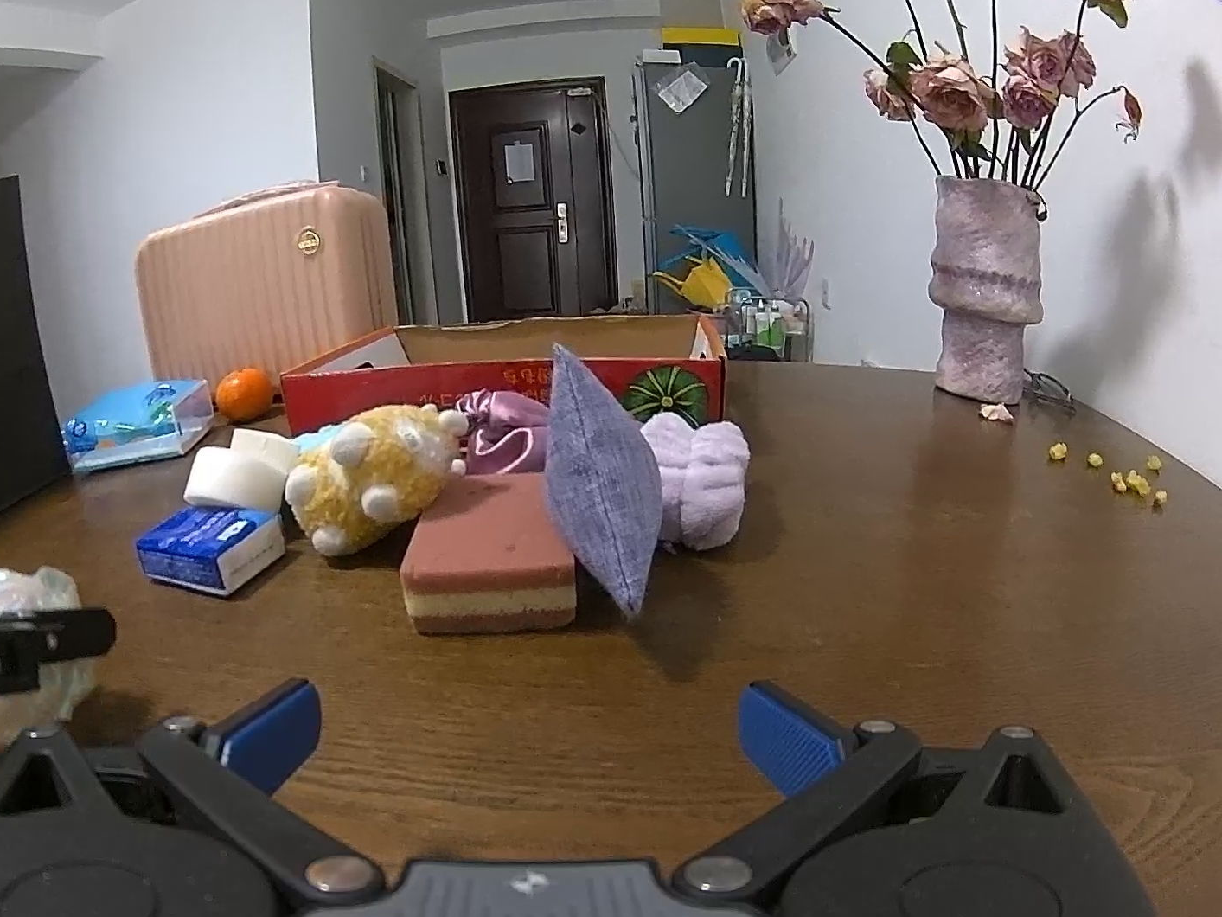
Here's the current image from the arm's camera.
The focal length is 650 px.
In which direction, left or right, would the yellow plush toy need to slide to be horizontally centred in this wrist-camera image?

right

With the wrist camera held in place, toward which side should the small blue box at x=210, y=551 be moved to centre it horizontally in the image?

right

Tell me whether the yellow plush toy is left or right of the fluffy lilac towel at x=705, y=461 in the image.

left

